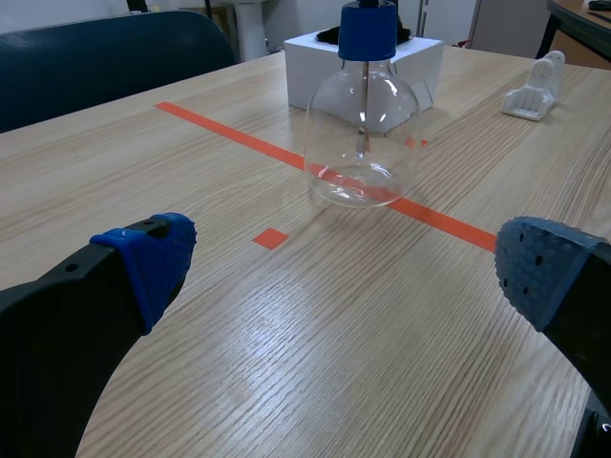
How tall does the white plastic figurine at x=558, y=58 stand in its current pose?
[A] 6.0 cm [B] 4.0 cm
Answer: A
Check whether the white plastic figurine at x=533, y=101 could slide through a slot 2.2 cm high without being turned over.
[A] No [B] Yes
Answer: A
